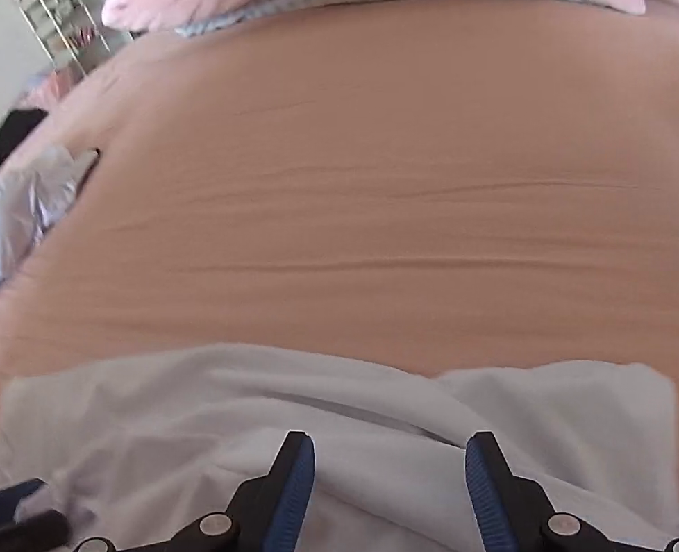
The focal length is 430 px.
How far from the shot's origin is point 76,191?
43.4 centimetres

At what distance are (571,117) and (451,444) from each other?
0.242 m

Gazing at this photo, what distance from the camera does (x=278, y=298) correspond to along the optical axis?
8.53 inches

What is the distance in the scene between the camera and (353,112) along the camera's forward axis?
0.322 meters

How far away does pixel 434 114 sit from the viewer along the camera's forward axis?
0.289m

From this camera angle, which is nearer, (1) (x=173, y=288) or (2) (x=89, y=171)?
(1) (x=173, y=288)

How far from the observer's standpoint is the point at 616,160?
8.48 inches

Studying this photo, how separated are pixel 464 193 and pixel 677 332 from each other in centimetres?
13.3

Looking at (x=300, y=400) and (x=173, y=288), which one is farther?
(x=173, y=288)

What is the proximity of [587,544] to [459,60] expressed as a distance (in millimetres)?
385

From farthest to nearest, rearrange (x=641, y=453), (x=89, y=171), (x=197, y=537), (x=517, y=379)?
1. (x=89, y=171)
2. (x=517, y=379)
3. (x=641, y=453)
4. (x=197, y=537)

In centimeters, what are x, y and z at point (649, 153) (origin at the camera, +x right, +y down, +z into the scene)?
(19.3, -8.7, 21.3)

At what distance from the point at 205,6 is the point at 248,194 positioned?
1.632 ft

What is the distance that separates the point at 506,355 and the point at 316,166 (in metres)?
0.182

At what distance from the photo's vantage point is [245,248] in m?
0.250

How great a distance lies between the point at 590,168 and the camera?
0.704ft

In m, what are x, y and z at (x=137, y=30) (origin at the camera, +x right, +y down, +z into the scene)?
(-0.358, -0.431, 0.591)

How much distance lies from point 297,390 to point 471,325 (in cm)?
7.8

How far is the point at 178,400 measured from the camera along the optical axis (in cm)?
16.8

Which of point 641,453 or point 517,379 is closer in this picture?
point 641,453

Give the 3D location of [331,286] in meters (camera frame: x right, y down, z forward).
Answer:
(-0.004, 0.005, 0.211)

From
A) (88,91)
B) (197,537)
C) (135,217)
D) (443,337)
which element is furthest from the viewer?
(88,91)

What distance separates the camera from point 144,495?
5.78 inches
